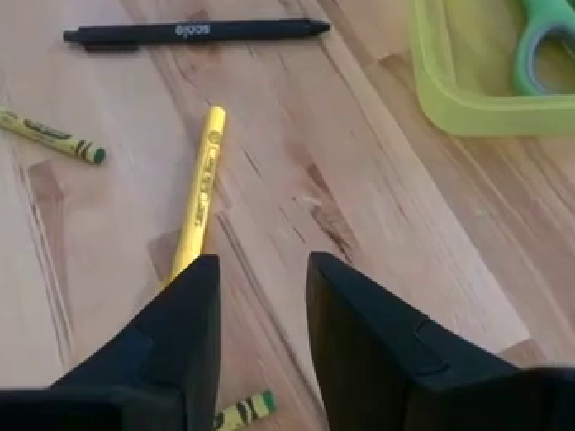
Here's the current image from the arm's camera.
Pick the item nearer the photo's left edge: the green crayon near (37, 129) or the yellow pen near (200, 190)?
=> the green crayon
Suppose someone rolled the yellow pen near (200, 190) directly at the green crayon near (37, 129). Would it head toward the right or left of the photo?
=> left
